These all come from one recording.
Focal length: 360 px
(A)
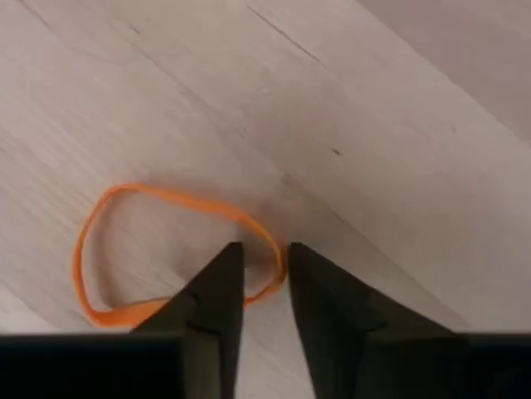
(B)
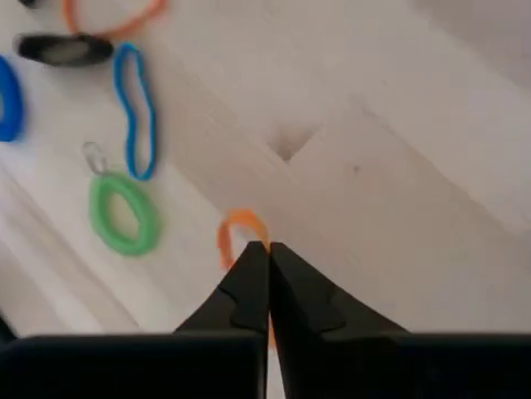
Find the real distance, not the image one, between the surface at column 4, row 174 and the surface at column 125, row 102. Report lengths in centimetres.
Measured in 3D, the distance from the surface at column 4, row 174 to the surface at column 125, row 102 is 11.6 cm.
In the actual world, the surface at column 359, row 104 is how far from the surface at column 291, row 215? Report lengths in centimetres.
The segment joining the surface at column 359, row 104 and the surface at column 291, row 215 has a length of 6.5 cm.
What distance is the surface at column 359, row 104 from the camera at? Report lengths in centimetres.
The camera is separated from the surface at column 359, row 104 by 18.1 cm.
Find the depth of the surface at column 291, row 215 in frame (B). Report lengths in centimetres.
The surface at column 291, row 215 in frame (B) is at a depth of 19.4 cm.
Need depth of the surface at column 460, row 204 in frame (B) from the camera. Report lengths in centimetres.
The surface at column 460, row 204 in frame (B) sits 17.4 cm from the camera.
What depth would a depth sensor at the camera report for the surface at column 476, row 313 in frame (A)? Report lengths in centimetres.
The camera sees the surface at column 476, row 313 in frame (A) at a depth of 10.0 cm.
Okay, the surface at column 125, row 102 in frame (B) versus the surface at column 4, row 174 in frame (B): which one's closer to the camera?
Of the surface at column 125, row 102 in frame (B) and the surface at column 4, row 174 in frame (B), the lower depth value goes to the surface at column 125, row 102 in frame (B).
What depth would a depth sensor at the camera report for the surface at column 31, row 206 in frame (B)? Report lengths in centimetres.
The camera's distance to the surface at column 31, row 206 in frame (B) comes out to 23.9 cm.
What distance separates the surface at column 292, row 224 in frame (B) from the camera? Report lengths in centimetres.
Judging by eye, the surface at column 292, row 224 in frame (B) is 19.4 cm from the camera.
